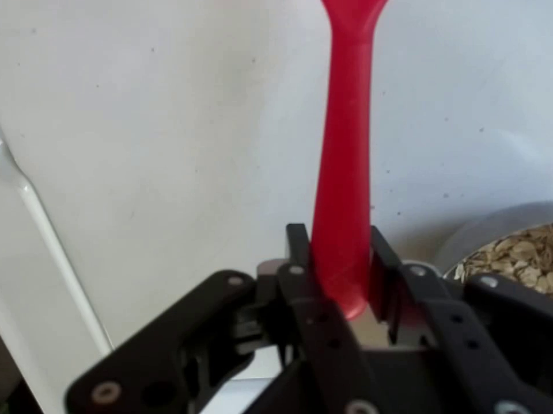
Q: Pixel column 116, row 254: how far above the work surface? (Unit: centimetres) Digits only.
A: 0.0
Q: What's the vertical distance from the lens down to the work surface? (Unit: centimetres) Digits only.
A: 21.5
